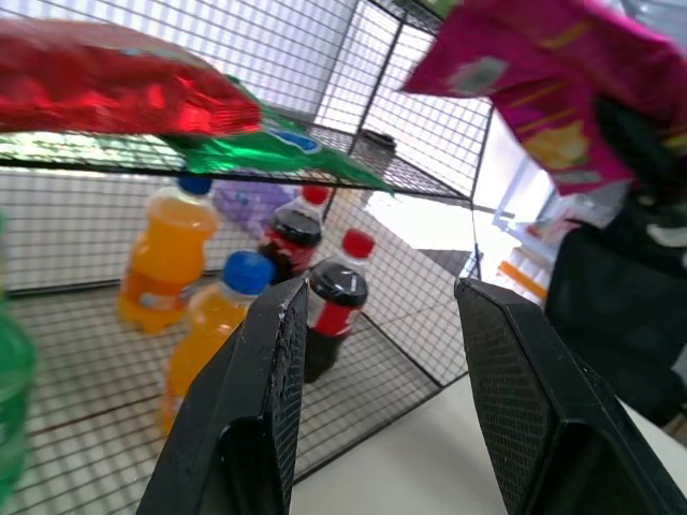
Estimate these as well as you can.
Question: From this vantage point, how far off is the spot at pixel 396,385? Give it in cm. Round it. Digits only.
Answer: 46

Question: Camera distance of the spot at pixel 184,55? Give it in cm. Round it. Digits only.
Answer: 18

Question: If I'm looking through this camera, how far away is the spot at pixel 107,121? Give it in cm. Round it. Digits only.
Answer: 14

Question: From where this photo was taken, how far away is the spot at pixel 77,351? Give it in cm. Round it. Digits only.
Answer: 34

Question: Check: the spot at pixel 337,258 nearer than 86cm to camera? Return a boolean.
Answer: true

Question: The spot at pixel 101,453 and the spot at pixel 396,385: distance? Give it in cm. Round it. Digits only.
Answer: 29

